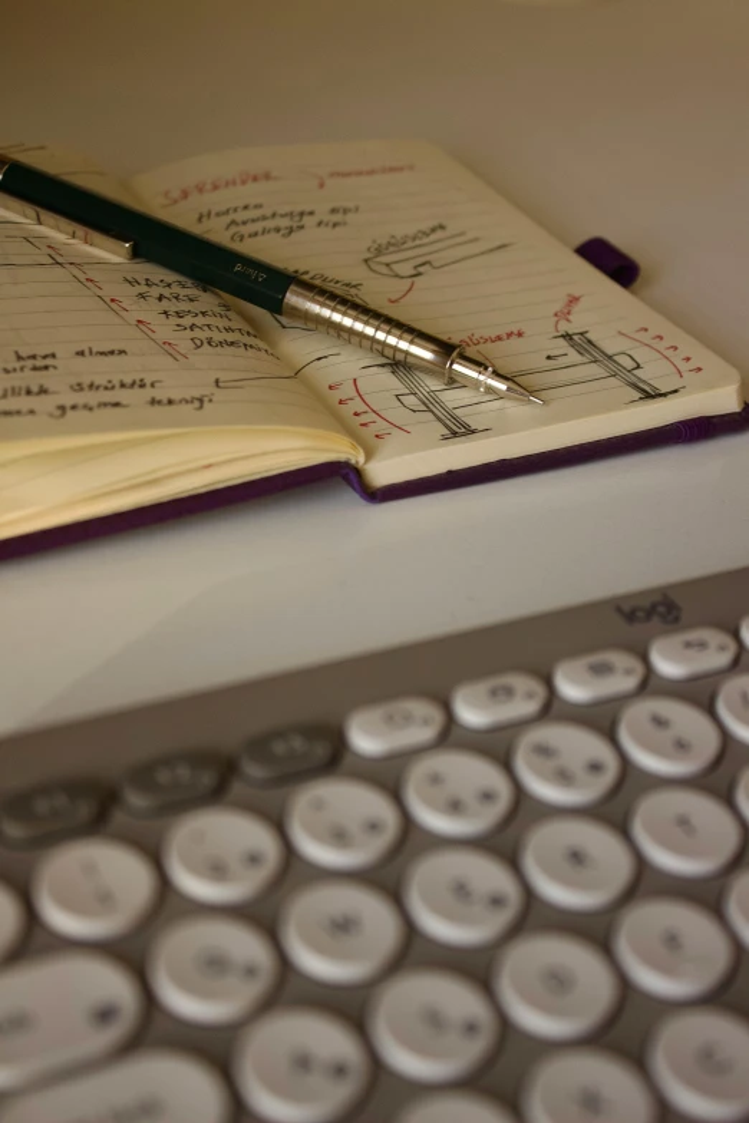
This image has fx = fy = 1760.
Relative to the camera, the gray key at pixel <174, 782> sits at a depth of 232 mm.
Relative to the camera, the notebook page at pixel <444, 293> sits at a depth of 347 mm.
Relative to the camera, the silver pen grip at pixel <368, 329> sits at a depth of 323 mm.
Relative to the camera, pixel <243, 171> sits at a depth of 387 mm.
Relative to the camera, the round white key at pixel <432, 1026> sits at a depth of 213 mm.
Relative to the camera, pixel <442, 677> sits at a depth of 247 mm.
